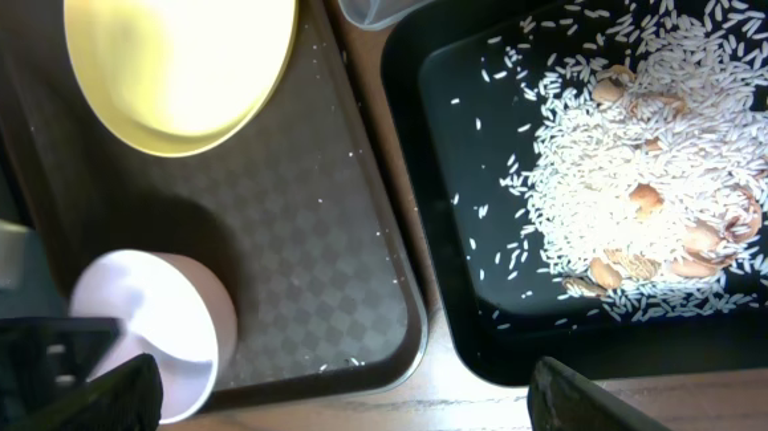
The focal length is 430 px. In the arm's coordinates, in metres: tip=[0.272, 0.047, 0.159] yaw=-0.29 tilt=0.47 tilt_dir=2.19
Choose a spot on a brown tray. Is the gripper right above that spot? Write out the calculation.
Brown tray: pixel (268, 206)
Going straight down, the gripper lands at: (442, 265)
Gap right in the image ≈ -0.119 m
Gap up in the image ≈ 0.026 m
Image right, in the arm's axes = (cos(yaw), sin(yaw)) = (cos(-0.29), sin(-0.29)) = (0.958, -0.286)
Image up, in the arm's axes = (-sin(yaw), cos(yaw)) = (0.286, 0.958)
Move = gap right × image right + gap up × image up = -0.119 × (0.958, -0.286) + 0.026 × (0.286, 0.958) = (-0.107, 0.059) m
New position = tip + move = (0.272, 0.047) + (-0.107, 0.059) = (0.165, 0.106) m
Length of the move = √((-0.107)² + 0.059²) = 0.122 m
Lined up (within 0.02 m)? 0.122 ≥ 0.02, so no
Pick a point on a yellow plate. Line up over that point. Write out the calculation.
Yellow plate: pixel (179, 60)
Going straight down, the gripper lands at: (442, 265)
Gap right in the image ≈ -0.186 m
Gap up in the image ≈ 0.125 m
Image right, in the arm's axes = (cos(yaw), sin(yaw)) = (cos(-0.29), sin(-0.29)) = (0.958, -0.286)
Image up, in the arm's axes = (-sin(yaw), cos(yaw)) = (0.286, 0.958)
Move = gap right × image right + gap up × image up = -0.186 × (0.958, -0.286) + 0.125 × (0.286, 0.958) = (-0.142, 0.173) m
New position = tip + move = (0.272, 0.047) + (-0.142, 0.173) = (0.130, 0.220) m
Length of the move = √((-0.142)² + 0.173²) = 0.224 m
Lined up before moving (within 0.02 m)? 0.224 ≥ 0.02, so no
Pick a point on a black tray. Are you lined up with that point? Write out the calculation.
Black tray: pixel (439, 48)
Going straight down, the gripper lands at: (442, 265)
Gap right in the image ≈ -0.009 m
Gap up in the image ≈ 0.115 m
Image right, in the arm's axes = (cos(yaw), sin(yaw)) = (cos(-0.29), sin(-0.29)) = (0.958, -0.286)
Image up, in the arm's axes = (-sin(yaw), cos(yaw)) = (0.286, 0.958)
Move = gap right × image right + gap up × image up = -0.009 × (0.958, -0.286) + 0.115 × (0.286, 0.958) = (0.024, 0.113) m
New position = tip + move = (0.272, 0.047) + (0.024, 0.113) = (0.296, 0.160) m
Length of the move = √(0.024² + 0.113²) = 0.116 m
Lined up (within 0.02 m)? 0.116 ≥ 0.02, so no
